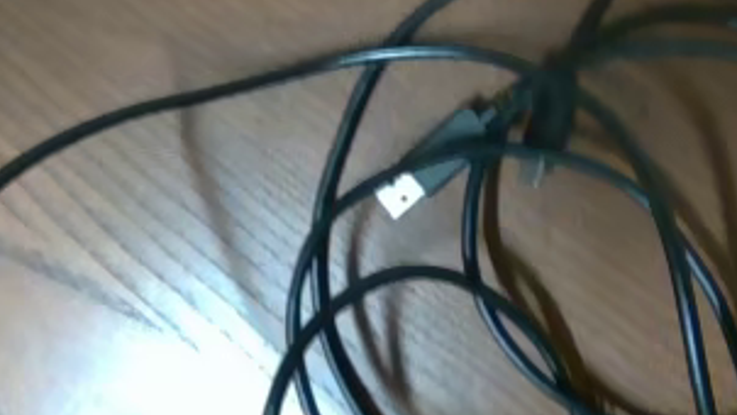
Question: Would you say the small plug seen at (408, 196) lies more than 100 millimeters from where the camera is?
Answer: Yes.

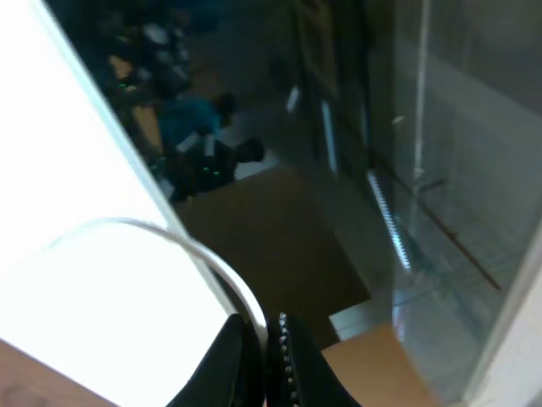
Question: Would you say point (330, 268) lies more than 500 millimeters from where the camera is?
Answer: Yes.

